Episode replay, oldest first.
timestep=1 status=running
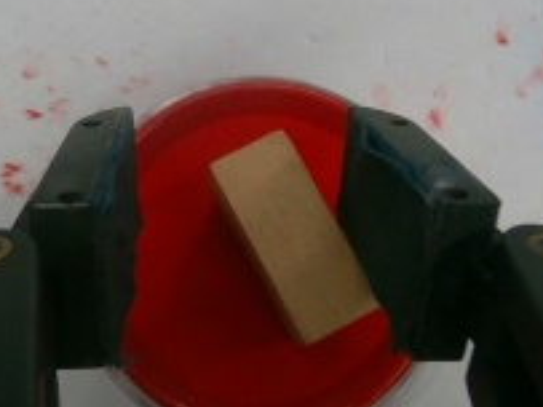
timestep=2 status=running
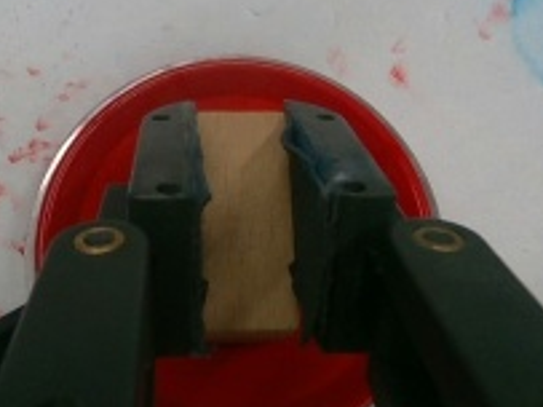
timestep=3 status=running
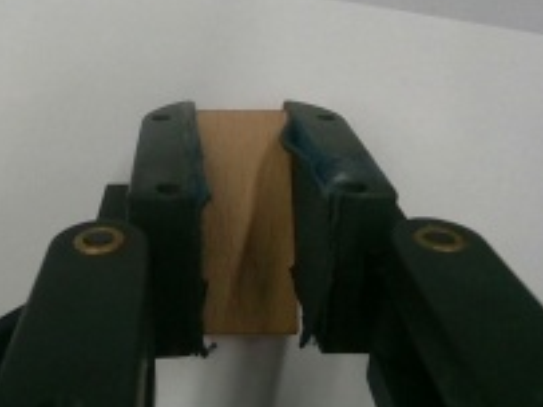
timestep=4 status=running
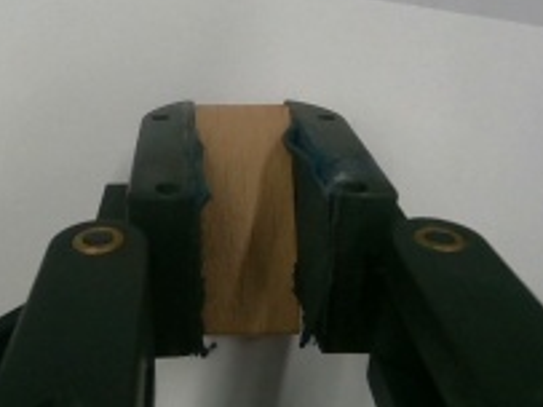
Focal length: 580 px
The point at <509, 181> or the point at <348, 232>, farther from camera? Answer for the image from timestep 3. the point at <509, 181>
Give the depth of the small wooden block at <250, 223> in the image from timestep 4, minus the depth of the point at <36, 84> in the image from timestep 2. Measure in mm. -29 mm
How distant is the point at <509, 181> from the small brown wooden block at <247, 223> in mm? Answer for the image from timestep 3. 54 mm
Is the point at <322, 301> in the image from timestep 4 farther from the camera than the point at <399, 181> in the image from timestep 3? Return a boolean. false
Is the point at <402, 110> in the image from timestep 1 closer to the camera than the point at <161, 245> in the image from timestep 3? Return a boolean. false
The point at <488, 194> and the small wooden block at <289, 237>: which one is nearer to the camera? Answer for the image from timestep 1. the point at <488, 194>
